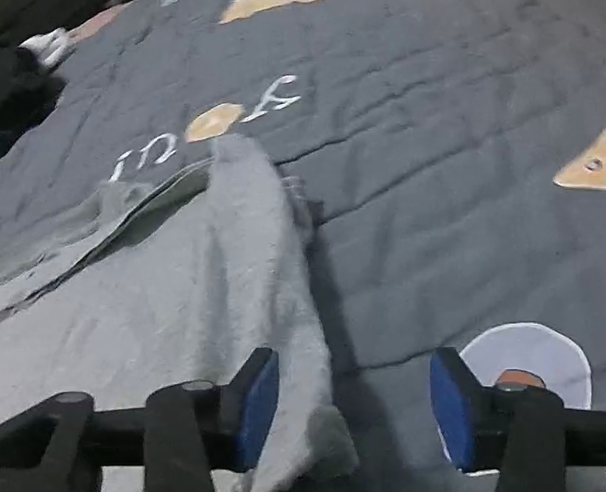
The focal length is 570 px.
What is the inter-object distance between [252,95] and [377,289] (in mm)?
298

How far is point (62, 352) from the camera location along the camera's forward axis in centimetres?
31.9

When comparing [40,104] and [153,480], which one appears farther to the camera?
[40,104]

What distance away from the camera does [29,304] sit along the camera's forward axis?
368 millimetres

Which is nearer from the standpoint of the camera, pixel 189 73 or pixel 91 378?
pixel 91 378

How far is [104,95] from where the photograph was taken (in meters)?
0.725

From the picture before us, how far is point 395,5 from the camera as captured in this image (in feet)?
1.828

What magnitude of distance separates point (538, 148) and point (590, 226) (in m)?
0.072

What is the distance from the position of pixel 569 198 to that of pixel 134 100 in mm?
530

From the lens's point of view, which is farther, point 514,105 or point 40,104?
point 40,104

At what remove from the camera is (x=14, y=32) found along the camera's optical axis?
4.156ft

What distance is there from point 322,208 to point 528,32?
22.4 centimetres

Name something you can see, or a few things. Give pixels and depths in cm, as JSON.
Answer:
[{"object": "light grey garment", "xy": [176, 291], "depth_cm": 29.9}, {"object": "dark grey bedspread", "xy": [517, 74], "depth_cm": 36.5}]

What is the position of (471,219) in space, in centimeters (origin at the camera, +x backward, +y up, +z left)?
(-28.4, 1.3, -8.4)

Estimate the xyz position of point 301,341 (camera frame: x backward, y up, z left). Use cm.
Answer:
(-23.3, -3.8, 0.1)

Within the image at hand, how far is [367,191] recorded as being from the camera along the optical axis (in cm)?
33.8

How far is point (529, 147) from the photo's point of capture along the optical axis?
30.5 centimetres

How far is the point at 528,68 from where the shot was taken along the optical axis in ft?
1.200
